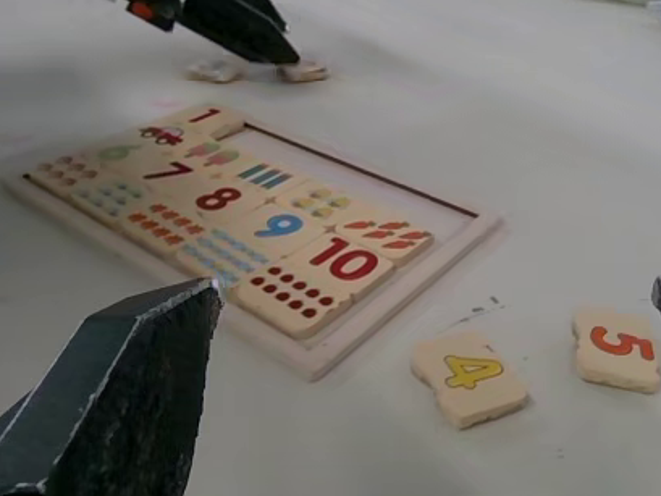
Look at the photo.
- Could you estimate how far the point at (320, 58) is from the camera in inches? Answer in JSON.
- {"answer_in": 18.2}
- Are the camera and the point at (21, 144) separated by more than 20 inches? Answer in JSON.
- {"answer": false}
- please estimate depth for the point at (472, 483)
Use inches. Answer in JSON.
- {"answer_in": 6.6}
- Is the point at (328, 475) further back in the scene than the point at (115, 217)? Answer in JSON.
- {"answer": false}
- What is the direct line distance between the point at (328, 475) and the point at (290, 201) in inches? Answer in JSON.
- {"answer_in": 5.6}
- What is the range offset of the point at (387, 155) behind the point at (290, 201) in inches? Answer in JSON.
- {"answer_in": 1.8}
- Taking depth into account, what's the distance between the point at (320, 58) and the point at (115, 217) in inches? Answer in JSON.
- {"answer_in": 9.6}
